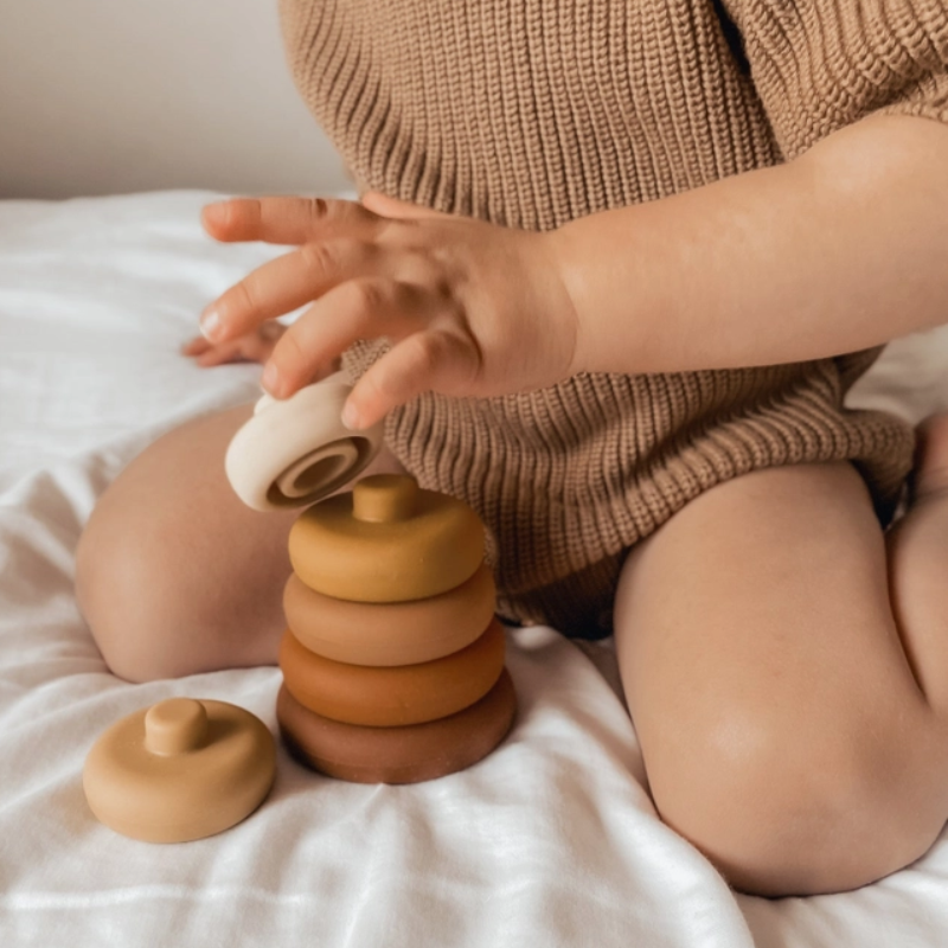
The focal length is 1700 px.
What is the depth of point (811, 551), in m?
0.66
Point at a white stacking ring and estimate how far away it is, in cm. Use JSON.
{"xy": [298, 448], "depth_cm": 59.3}
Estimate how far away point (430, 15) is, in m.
0.69
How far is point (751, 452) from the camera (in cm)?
70.1
